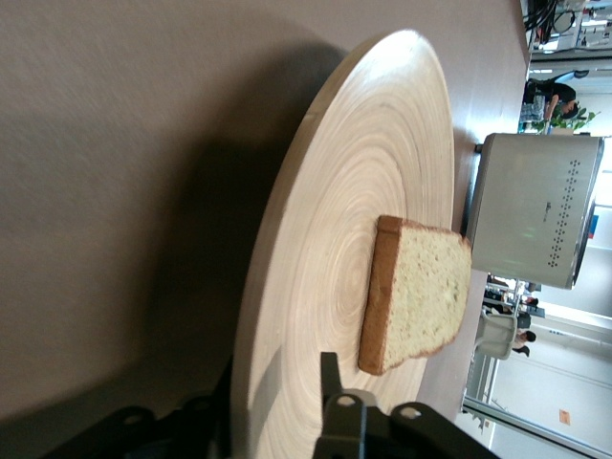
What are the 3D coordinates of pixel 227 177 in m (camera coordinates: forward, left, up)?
(0.154, 0.034, 0.023)

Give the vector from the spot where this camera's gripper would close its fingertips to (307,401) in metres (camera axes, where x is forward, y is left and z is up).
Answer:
(0.035, -0.009, -0.028)

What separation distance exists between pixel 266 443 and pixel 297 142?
0.114m

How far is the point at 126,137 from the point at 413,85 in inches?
6.78

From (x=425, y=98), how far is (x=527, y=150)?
0.426 m

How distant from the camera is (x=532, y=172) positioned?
1.881ft

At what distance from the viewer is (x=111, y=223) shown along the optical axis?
0.116 meters

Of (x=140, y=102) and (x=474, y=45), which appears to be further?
(x=474, y=45)

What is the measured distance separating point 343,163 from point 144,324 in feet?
0.410

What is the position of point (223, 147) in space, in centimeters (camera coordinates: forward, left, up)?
(14.9, 3.5, 3.5)

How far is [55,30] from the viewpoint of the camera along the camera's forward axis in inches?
3.70

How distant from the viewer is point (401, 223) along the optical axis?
0.255 m

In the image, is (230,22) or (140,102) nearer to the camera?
(140,102)

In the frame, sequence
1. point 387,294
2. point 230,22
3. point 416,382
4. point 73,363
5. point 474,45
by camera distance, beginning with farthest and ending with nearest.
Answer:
point 474,45
point 416,382
point 387,294
point 230,22
point 73,363

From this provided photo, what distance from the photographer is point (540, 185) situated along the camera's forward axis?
1.866 feet

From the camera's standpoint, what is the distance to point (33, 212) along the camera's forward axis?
97mm

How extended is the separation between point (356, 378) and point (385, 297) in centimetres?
6.5

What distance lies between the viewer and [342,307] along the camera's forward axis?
237mm

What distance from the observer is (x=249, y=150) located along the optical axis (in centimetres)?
16.3

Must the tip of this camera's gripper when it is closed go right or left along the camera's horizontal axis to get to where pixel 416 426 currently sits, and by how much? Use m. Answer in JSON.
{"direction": "right", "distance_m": 0.040}

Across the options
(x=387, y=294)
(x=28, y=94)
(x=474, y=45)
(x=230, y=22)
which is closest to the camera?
(x=28, y=94)

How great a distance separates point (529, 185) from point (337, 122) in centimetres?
53.2

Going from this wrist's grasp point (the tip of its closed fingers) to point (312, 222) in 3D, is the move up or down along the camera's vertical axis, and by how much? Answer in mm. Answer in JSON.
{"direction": "up", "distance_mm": 68}

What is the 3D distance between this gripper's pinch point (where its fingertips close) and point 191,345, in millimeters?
43

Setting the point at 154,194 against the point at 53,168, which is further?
the point at 154,194

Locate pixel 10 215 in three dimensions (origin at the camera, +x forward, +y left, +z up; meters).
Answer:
(0.093, 0.075, 0.005)

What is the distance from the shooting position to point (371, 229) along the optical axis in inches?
10.01
